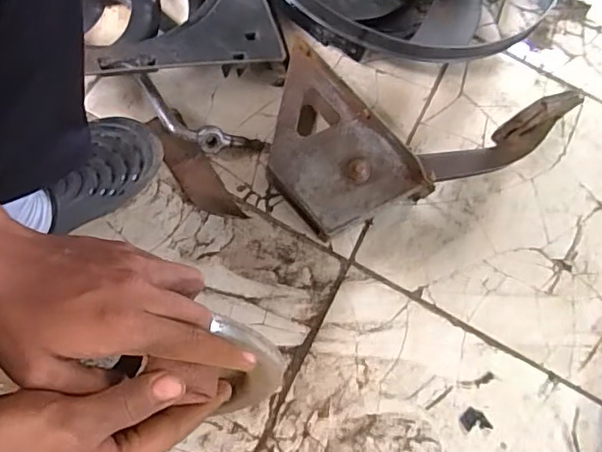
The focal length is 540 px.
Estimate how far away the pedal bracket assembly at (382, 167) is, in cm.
69.0
